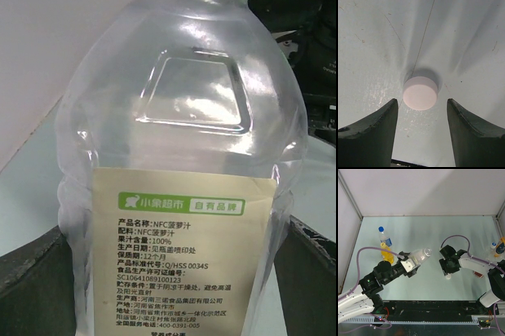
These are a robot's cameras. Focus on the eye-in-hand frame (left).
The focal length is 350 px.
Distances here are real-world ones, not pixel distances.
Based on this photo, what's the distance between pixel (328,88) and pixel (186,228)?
23.1 centimeters
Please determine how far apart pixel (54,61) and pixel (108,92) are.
65.0 centimeters
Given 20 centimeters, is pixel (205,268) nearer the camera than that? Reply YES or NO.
YES
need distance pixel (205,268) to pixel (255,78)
5.9 centimeters
